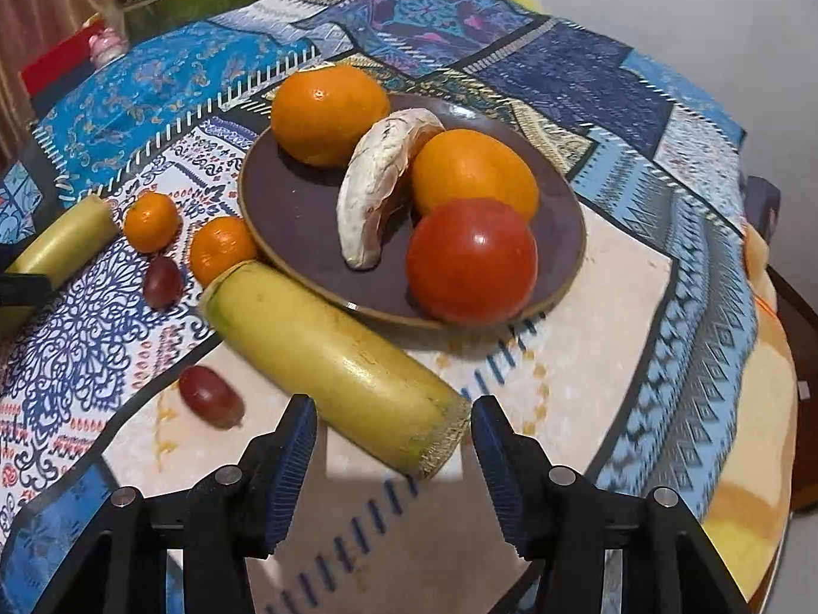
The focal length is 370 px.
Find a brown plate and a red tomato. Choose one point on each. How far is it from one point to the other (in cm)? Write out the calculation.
Brown plate: at (288, 199), depth ~ 17.9 cm
Red tomato: at (471, 255), depth ~ 11.7 cm
Difference across the image ~ 8.8 cm
Depth difference = 17.9 - 11.7 = 6.2 cm
Distance = sqrt(difference across the image**2 + depth difference**2) = sqrt(8.8**2 + 6.2**2) = 10.8 cm
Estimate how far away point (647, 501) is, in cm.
6.1
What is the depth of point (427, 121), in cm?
16.7
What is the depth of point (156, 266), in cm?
15.4
